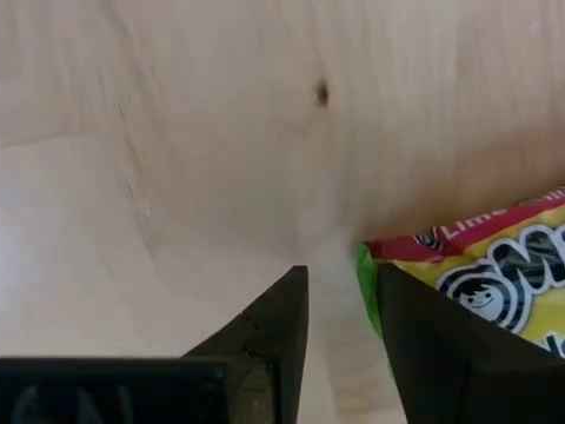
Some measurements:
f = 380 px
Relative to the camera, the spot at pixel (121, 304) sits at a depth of 123 mm.
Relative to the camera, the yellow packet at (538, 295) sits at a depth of 92 mm.
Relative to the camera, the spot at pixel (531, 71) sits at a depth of 92 mm.
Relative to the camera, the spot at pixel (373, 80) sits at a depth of 93 mm.
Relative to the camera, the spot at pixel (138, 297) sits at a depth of 122 mm.
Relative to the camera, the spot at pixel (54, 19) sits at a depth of 88 mm.
